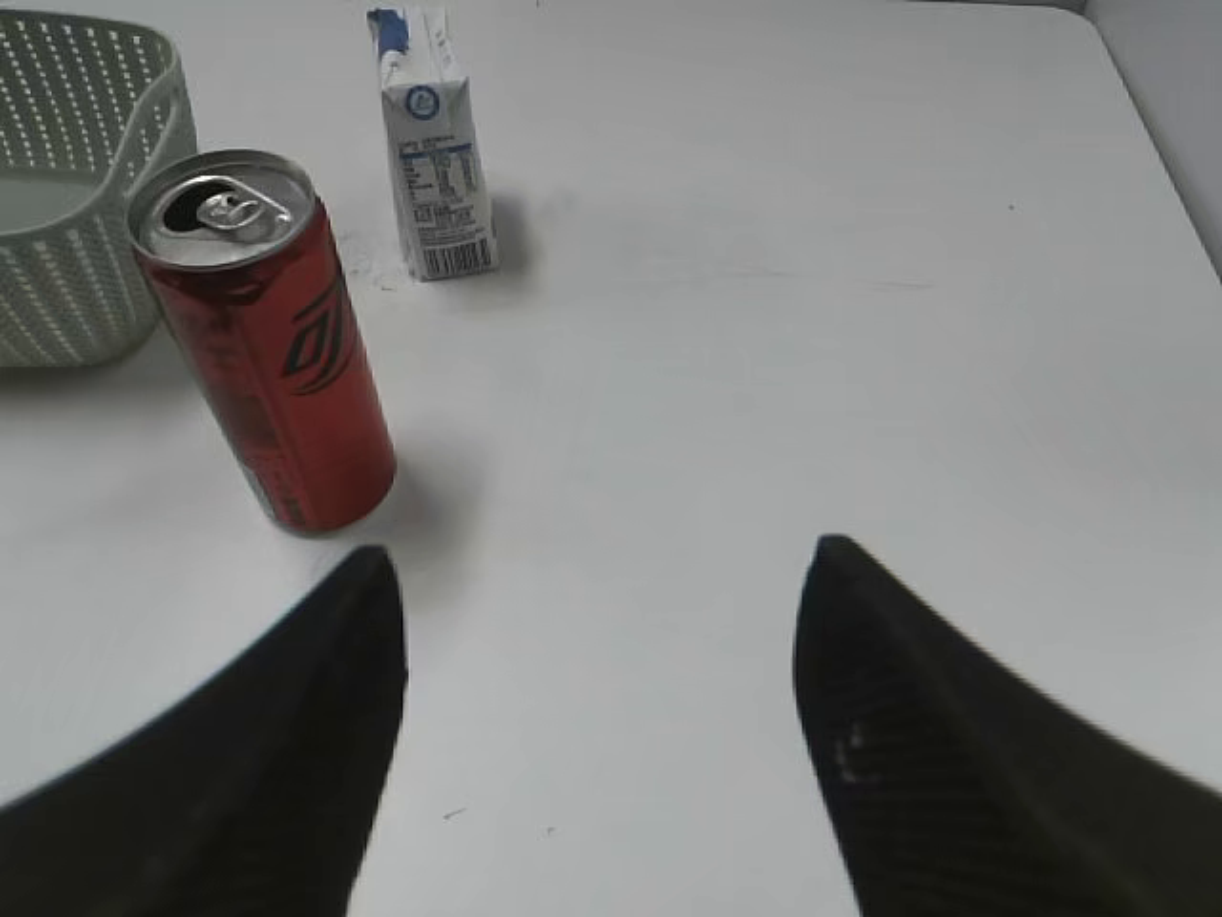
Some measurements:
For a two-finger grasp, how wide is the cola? Approximately 5.2 cm
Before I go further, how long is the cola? Approximately 14.5 cm
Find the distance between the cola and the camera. Approximately 29.2 cm
